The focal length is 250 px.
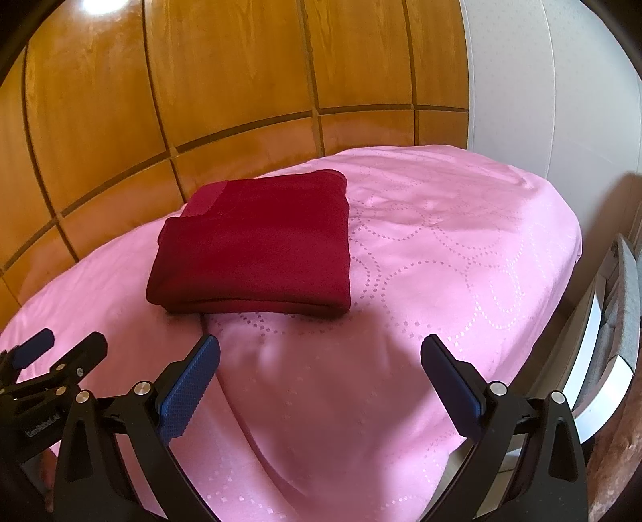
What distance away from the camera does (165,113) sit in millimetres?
418

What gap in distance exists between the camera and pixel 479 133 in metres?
0.889

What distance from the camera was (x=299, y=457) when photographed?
0.439 feet

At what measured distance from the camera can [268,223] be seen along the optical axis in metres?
0.261

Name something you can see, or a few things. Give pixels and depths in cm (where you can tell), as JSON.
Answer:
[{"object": "grey chair", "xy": [622, 301]}, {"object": "table", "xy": [462, 241], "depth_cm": 28.2}, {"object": "white wall", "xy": [542, 100]}]

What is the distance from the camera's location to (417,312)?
0.693ft

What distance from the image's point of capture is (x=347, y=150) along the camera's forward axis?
662 millimetres

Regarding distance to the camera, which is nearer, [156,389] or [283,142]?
[156,389]

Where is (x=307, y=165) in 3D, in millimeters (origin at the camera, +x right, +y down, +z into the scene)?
(-28, -260, 594)

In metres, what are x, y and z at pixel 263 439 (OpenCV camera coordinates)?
(-0.039, 0.121, 0.143)

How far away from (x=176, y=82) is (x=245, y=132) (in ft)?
0.775

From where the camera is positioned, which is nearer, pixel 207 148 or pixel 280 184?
pixel 280 184

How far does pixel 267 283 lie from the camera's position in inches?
8.35

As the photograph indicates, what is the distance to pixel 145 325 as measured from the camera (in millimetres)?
235

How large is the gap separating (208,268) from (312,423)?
161mm

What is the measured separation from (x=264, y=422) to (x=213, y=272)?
0.137m

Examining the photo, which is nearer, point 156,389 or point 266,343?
point 156,389

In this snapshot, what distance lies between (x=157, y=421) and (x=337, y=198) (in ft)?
1.014
